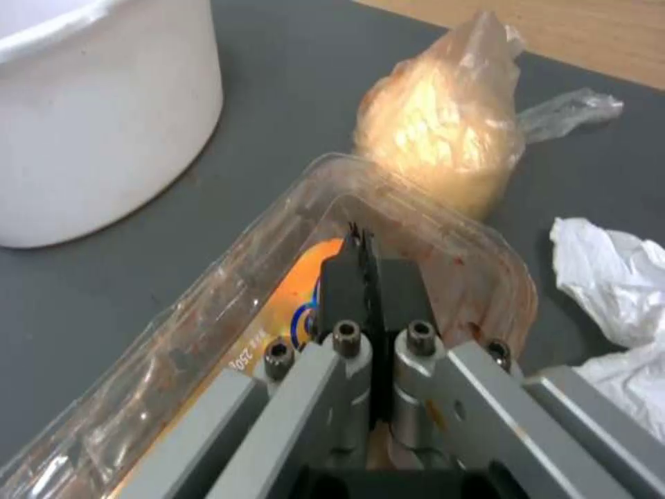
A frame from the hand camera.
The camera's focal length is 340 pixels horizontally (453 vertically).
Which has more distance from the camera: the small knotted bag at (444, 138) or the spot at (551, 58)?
the spot at (551, 58)
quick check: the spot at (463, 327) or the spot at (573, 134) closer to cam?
the spot at (463, 327)
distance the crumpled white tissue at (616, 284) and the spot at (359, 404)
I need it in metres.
approximately 0.111 meters
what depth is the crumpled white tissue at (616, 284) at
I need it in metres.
approximately 0.129 meters
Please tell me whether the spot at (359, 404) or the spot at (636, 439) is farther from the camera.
the spot at (359, 404)
